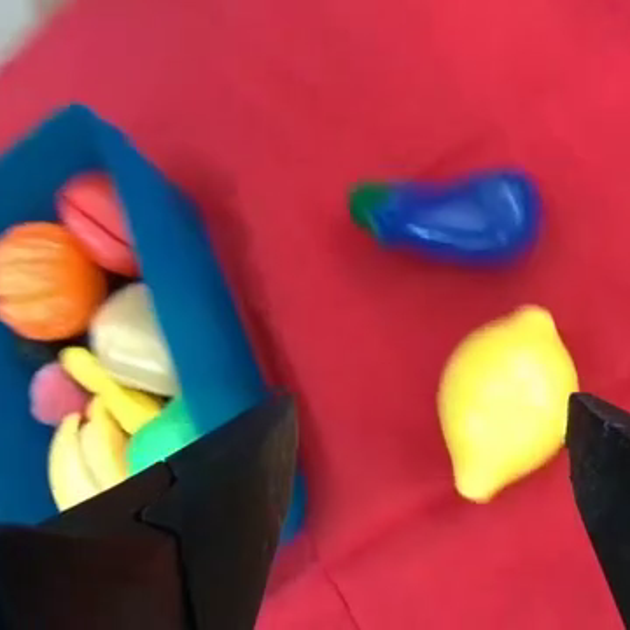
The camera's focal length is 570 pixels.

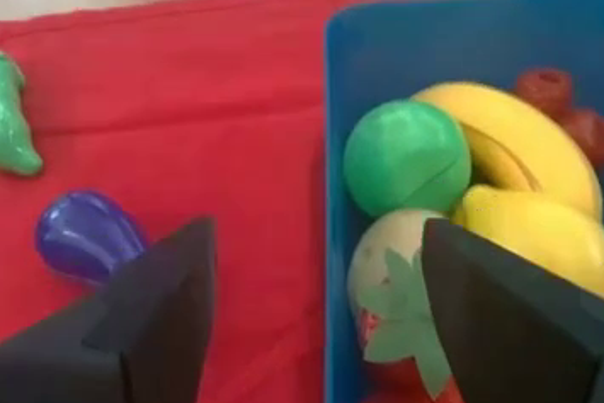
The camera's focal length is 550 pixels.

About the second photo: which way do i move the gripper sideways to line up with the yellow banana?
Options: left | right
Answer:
right
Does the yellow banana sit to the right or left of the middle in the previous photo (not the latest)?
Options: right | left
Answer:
left
